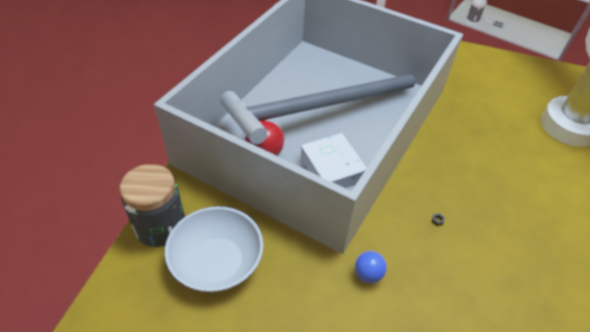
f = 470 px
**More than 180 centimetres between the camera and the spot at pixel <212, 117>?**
nope

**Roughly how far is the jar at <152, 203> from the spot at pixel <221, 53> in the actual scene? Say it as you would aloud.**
twenty-seven centimetres

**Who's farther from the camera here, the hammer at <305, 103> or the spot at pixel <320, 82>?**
the spot at pixel <320, 82>

